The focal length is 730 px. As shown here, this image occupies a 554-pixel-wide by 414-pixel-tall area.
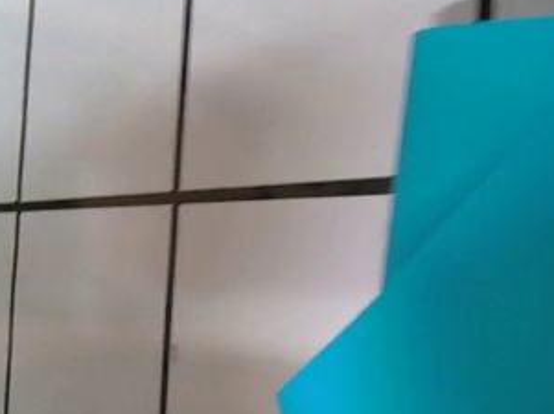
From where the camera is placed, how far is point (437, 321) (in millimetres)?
130

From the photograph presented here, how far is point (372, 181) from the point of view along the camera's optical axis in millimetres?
161

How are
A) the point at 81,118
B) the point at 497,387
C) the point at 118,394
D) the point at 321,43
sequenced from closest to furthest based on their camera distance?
the point at 497,387 → the point at 321,43 → the point at 118,394 → the point at 81,118

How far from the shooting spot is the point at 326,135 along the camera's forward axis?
0.568ft

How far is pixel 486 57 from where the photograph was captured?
0.450ft

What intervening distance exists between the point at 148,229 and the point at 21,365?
91 millimetres

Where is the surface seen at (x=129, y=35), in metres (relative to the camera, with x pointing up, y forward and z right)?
(0.053, 0.242, -0.045)

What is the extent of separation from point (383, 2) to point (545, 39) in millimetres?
46

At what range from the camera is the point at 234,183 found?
0.196m

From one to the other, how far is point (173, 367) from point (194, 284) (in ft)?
0.081

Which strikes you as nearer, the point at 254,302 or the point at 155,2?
the point at 254,302

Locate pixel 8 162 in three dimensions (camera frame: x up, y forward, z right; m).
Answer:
(0.016, 0.297, -0.102)

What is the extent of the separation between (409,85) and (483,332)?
0.184ft

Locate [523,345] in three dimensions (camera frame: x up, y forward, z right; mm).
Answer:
(-23, 117, 41)

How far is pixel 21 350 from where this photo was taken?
0.275 metres

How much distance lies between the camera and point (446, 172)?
14.0 centimetres

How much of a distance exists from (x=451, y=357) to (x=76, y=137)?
0.173 m

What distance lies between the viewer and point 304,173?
177 mm

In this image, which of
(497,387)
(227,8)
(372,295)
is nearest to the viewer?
(497,387)

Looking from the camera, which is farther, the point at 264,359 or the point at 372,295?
the point at 264,359

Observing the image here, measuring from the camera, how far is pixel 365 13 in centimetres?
16.9

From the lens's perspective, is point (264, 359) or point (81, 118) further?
point (81, 118)

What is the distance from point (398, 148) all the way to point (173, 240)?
82 millimetres
